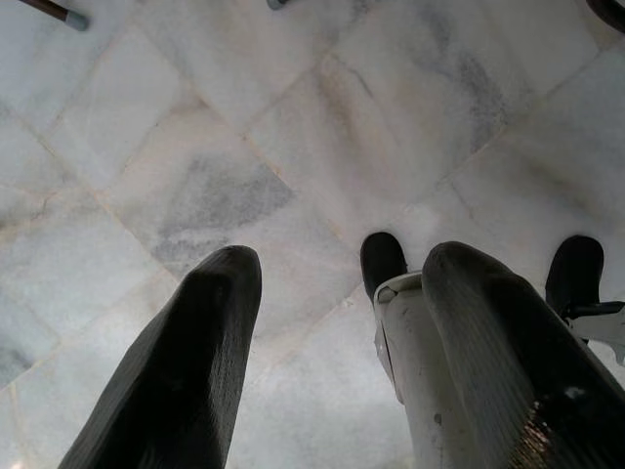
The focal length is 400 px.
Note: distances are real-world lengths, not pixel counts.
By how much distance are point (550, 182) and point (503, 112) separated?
135 mm

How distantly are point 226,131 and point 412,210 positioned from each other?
13.37 inches

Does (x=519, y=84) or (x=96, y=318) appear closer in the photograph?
(x=519, y=84)

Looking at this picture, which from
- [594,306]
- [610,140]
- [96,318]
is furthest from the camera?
[96,318]

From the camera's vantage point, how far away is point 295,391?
26.88 inches

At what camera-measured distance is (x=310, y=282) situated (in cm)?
67.1

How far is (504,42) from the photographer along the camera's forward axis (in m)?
0.631

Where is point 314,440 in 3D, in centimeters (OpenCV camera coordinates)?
(-0.2, 35.9, 68.5)

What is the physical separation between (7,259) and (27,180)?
15.0 cm

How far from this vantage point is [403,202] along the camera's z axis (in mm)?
653

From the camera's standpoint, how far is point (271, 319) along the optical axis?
0.680 meters

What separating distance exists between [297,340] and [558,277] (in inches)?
17.08

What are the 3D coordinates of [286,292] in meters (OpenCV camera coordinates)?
(-0.050, 0.101, 0.675)

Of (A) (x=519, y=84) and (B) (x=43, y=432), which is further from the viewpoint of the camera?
(B) (x=43, y=432)

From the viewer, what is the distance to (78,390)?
0.716 meters

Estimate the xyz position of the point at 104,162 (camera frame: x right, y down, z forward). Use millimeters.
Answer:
(-371, -124, 692)

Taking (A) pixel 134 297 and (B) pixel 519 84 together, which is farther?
(A) pixel 134 297

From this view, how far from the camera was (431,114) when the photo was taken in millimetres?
643

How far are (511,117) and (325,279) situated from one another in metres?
0.399

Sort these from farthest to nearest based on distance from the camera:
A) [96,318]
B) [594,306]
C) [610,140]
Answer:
[96,318] > [610,140] > [594,306]

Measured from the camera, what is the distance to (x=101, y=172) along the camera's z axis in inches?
27.29

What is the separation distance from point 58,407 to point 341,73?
78.0 centimetres

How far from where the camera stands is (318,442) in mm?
684
